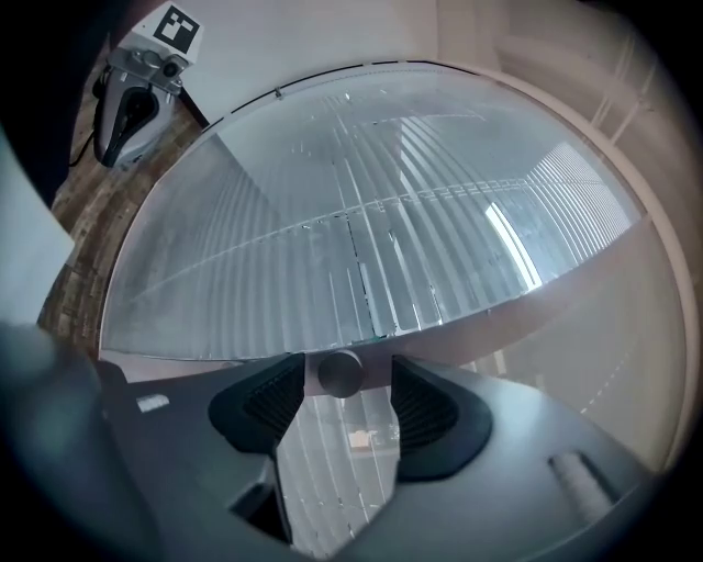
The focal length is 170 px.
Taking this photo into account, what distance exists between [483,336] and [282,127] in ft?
2.043

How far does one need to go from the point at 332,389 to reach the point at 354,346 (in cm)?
3.4

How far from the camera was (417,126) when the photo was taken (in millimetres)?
269

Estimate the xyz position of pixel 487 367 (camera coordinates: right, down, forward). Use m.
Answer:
(0.101, 0.066, 0.090)

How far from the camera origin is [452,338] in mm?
104

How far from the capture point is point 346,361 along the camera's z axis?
0.326 feet

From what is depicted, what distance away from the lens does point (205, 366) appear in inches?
5.16

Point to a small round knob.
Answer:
[337, 370]

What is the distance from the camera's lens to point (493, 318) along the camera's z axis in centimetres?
10.2

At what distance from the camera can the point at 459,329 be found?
105mm

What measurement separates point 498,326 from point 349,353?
0.114m

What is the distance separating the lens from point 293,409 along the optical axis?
7.5cm

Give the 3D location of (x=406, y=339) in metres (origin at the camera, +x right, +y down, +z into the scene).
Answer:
(0.042, 0.046, 0.111)

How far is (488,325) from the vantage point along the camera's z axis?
0.331ft
